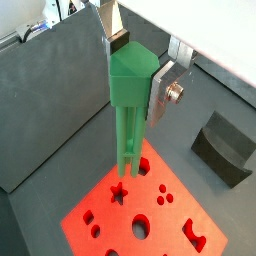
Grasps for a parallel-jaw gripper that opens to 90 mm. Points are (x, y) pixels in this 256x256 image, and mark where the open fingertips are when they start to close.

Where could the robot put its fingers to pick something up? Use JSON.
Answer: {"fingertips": [[211, 171], [234, 161]]}

